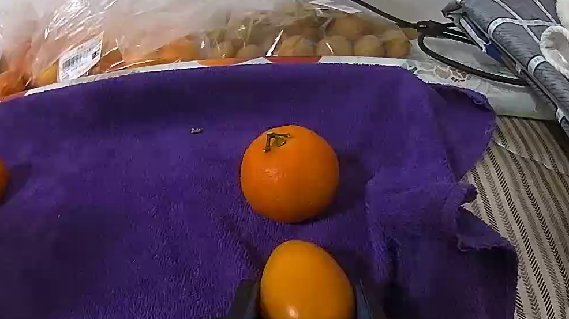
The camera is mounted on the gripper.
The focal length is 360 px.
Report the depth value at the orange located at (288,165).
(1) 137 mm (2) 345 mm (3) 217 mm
1
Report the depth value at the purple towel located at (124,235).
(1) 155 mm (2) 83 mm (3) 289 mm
1
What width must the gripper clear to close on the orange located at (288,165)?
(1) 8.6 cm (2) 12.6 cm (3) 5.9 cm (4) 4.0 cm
4
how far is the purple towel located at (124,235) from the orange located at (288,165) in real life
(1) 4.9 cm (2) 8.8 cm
2
